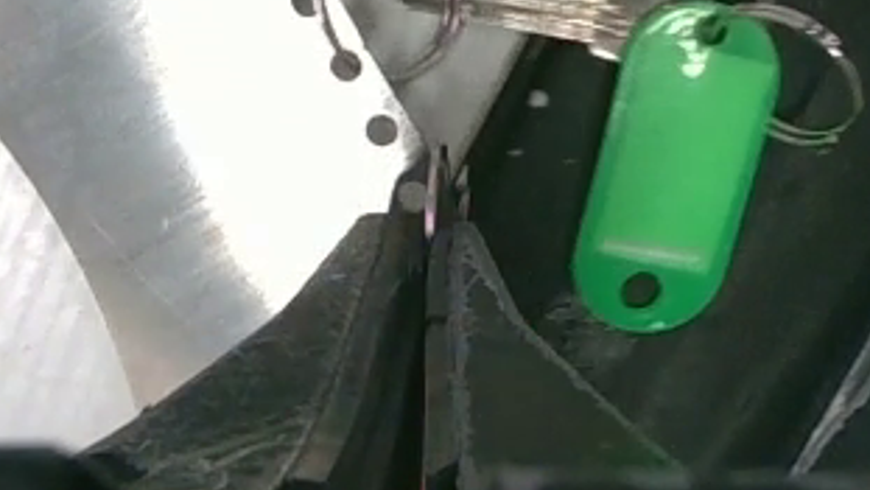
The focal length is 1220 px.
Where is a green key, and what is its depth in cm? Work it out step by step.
Position in the image: (703, 74)
Opposite edges: (636, 333), (718, 4)
Size in the image = √((718 − 636)² + (333 − 4)²) = 339 px
True size ≈ 4.9 cm
Distance = focal length × true size ÷ size in the image = 1220 × 4.9 ÷ 339 = 17.6 cm
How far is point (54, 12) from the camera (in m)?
0.163
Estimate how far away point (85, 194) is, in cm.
16.9
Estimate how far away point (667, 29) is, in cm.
16.7
